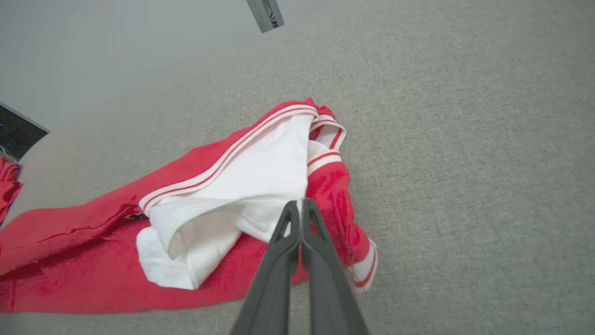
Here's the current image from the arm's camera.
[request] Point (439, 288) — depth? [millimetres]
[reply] roughly 120 millimetres
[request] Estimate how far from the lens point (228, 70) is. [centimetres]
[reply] roughly 31.1 centimetres
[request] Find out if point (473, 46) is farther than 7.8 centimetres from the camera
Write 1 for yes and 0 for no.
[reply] 1
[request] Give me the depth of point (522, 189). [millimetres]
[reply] roughly 129 millimetres
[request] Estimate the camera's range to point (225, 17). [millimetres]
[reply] roughly 583 millimetres
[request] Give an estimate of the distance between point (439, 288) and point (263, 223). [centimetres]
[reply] roughly 10.0 centimetres
